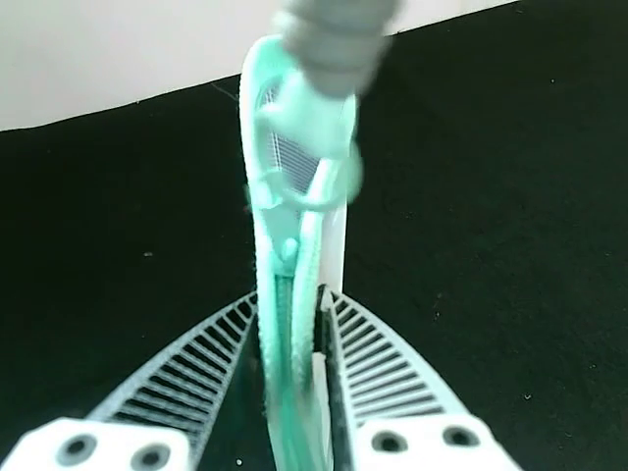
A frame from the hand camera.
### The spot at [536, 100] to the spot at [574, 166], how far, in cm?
8.9 cm or so.

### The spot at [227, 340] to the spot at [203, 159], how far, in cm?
32.4 cm or so.

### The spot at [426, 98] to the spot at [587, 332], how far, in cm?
25.9 cm or so.

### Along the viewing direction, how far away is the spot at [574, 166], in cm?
Looks like 37.8 cm.

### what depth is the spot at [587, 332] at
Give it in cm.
The spot at [587, 332] sits about 29.6 cm away.

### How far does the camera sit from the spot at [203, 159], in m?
The camera is 0.413 m from the spot at [203, 159].

